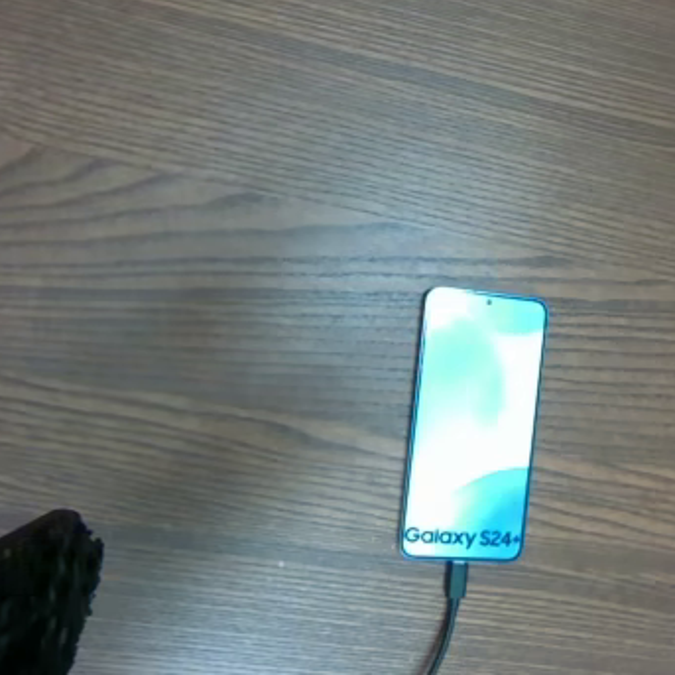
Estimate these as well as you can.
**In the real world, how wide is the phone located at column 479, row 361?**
0.074 meters

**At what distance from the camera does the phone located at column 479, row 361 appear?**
0.376 meters

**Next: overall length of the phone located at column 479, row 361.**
0.159 meters

